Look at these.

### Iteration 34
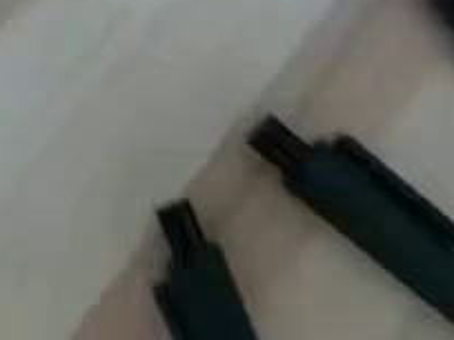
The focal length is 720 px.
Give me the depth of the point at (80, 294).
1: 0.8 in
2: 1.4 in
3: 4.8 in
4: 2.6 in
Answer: 3

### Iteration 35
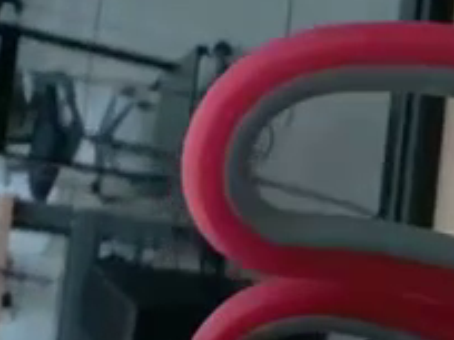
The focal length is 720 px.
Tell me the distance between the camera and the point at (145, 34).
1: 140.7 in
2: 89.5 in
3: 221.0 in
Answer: 1
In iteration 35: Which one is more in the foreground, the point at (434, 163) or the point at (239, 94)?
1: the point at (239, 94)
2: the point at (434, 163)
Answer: 1
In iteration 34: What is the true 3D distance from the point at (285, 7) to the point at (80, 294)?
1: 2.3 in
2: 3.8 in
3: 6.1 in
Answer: 1
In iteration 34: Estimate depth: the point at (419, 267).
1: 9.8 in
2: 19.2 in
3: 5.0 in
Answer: 3
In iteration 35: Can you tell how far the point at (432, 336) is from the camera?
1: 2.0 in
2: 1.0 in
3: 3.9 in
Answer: 3
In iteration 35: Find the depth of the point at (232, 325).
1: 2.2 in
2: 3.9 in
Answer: 2
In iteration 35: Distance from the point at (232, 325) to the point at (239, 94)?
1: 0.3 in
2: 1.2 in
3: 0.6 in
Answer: 2
